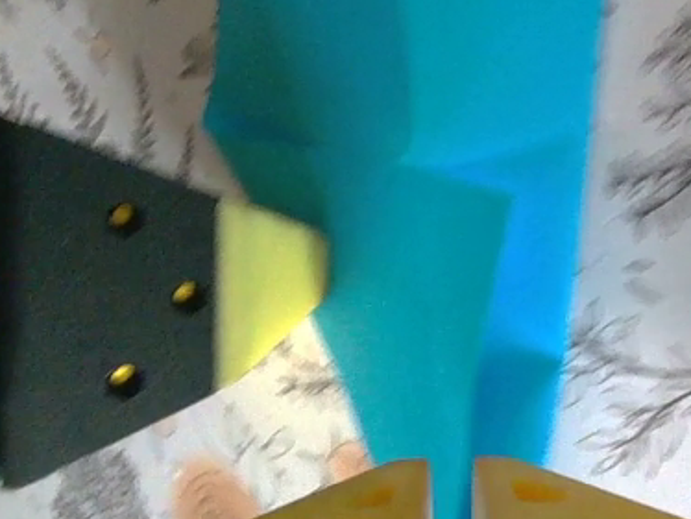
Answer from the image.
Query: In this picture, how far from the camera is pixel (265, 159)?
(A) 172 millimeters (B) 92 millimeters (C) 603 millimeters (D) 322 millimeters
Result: A
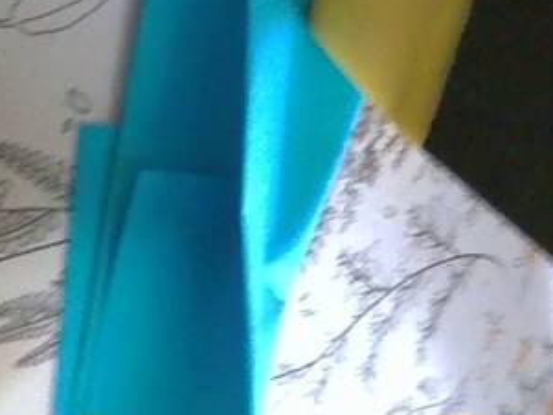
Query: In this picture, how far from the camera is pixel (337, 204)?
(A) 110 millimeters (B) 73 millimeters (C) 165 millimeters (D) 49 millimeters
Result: C
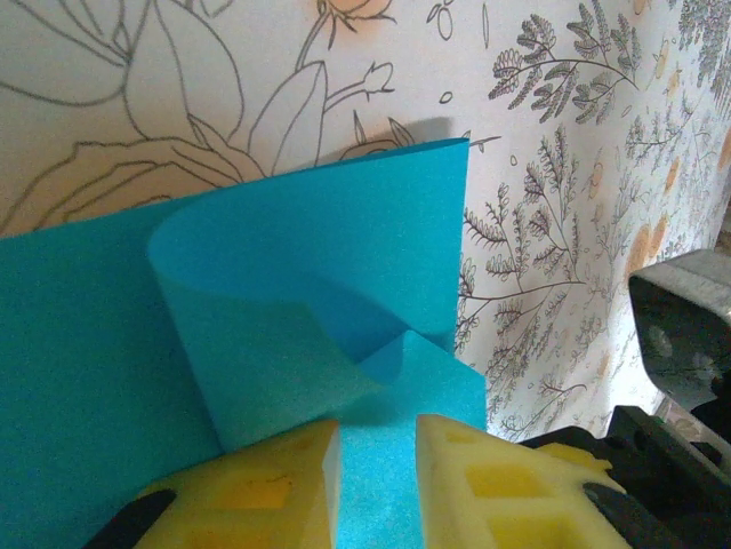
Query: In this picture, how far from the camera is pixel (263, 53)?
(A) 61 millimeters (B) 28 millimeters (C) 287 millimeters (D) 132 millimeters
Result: A
